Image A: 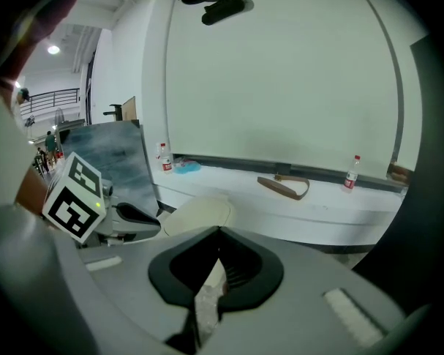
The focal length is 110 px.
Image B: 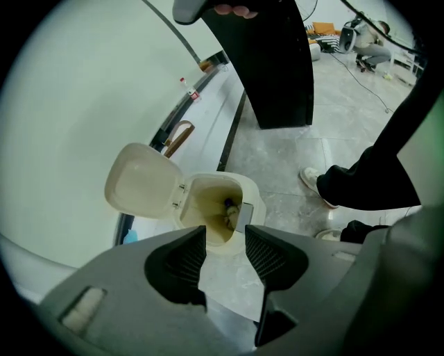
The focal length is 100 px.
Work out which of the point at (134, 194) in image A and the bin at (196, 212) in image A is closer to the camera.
The bin at (196, 212) in image A.
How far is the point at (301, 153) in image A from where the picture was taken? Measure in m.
0.549 m.
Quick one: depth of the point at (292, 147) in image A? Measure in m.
0.555 m.
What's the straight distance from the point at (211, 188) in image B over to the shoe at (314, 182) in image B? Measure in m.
0.499 m.
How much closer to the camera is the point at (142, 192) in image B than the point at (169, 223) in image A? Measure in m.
0.099 m.
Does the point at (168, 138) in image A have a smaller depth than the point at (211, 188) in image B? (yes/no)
No.
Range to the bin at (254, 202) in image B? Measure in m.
0.232 m.
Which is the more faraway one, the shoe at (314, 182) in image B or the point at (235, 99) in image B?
The point at (235, 99) in image B.
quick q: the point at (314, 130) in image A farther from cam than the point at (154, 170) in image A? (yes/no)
No.
